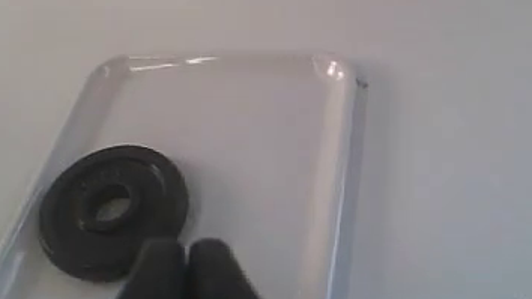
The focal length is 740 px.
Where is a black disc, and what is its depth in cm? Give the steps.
Position in the image: (122, 197)
Edges: (49, 258), (173, 163)
Apparent span = sqrt((173 - 49)^2 + (258 - 163)^2) = 156 px
Actual span: about 9.0 cm
Depth = focal length * actual span / apparent span = 740 * 9.0 / 156 = 42.7 cm
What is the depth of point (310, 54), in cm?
51.2
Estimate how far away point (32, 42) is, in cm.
59.8
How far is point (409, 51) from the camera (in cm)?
50.0
